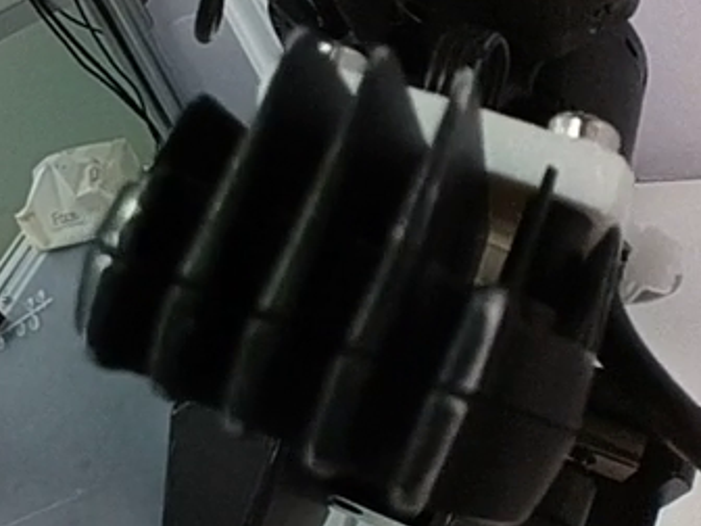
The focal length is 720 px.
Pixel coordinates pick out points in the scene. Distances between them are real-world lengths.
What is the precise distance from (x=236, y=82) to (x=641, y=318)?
43.0cm

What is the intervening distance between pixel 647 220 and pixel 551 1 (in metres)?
0.491

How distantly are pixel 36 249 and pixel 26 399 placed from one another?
24.7 cm

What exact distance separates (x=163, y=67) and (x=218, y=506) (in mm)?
636

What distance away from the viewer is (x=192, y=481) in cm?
11.3

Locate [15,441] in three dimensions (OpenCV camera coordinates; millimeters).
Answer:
(-302, 166, 593)

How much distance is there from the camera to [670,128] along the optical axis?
1.900ft

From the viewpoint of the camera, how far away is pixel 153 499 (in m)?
0.508

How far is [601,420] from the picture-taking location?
11.5cm

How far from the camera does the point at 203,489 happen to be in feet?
0.366

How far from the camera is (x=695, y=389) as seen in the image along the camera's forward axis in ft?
1.477

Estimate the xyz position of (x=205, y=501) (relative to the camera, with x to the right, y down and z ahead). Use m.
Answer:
(-0.023, 0.039, 0.111)

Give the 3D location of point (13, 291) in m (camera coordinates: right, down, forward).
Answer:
(-0.389, 0.033, 0.769)

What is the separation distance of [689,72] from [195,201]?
591 mm

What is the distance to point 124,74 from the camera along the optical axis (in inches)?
26.50

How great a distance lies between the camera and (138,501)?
509 mm

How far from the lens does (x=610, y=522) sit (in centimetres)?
11.9

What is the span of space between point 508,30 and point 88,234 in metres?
0.723
